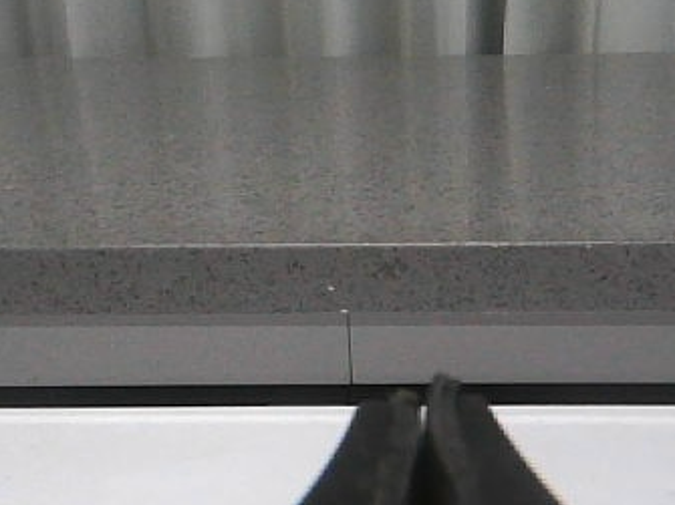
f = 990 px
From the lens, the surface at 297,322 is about 0.549 m away.
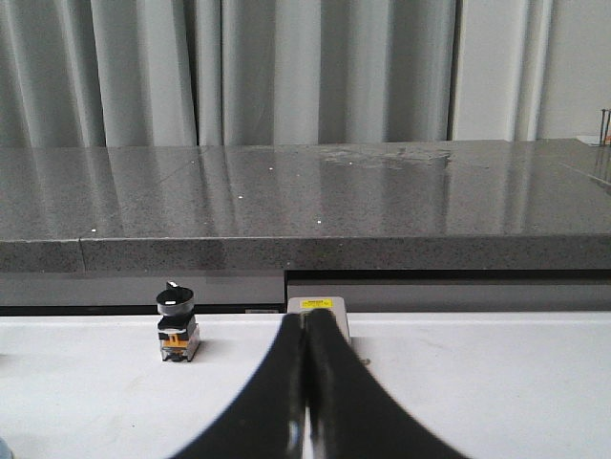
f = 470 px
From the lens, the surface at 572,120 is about 1.080 m away.
